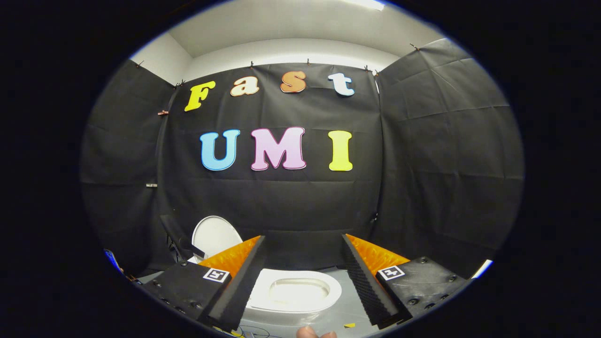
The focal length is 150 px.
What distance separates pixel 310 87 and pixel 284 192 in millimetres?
919

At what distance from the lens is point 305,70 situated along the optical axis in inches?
39.12

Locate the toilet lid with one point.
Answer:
[213,236]

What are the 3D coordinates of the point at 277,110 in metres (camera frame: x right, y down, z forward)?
(-0.197, -0.500, 0.990)

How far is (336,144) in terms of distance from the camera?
3.304 ft

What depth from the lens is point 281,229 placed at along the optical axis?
0.994 m

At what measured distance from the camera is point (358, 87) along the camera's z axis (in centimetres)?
100.7

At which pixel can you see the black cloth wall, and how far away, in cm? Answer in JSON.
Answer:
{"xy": [422, 164], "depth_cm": 67.3}

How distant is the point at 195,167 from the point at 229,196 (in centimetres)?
39.4

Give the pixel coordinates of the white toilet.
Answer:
(296,293)

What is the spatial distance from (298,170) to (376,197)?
62.5 cm

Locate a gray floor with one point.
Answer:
(345,312)

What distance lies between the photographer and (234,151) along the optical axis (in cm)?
96.9

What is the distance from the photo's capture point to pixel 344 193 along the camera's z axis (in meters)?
1.011

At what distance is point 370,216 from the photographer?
102.8cm

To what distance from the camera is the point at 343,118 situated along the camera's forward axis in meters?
1.011

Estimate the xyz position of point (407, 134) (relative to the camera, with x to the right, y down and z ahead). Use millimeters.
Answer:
(657, -269, 779)

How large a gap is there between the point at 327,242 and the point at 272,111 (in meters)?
1.185
